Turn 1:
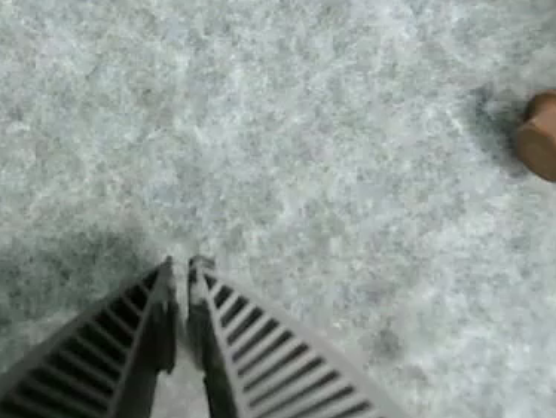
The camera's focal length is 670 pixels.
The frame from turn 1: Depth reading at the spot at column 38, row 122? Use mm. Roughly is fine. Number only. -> 140
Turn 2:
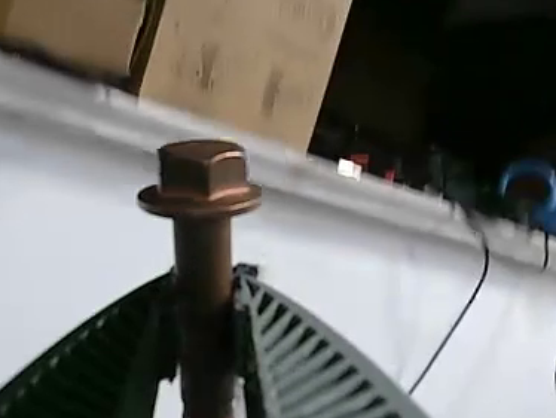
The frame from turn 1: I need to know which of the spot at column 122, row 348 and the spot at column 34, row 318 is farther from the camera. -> spot at column 34, row 318
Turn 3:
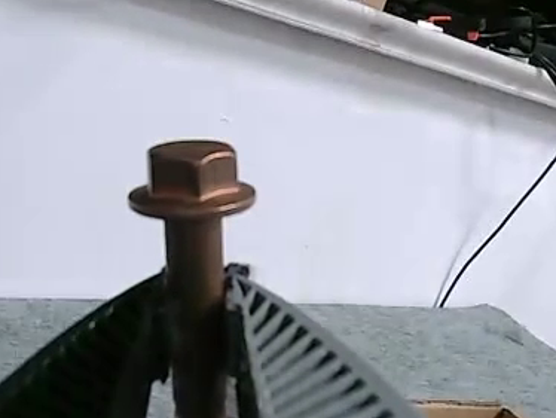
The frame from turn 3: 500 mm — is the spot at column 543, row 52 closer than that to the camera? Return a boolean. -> False
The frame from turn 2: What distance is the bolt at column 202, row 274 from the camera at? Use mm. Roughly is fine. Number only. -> 121
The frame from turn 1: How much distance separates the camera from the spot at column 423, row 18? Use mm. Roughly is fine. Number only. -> 150
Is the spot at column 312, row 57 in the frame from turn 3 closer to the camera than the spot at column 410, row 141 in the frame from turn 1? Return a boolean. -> False
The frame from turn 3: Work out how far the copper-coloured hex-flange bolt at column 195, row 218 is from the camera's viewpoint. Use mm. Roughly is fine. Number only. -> 108
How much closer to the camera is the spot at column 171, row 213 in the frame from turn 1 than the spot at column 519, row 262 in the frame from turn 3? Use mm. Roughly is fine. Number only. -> 658
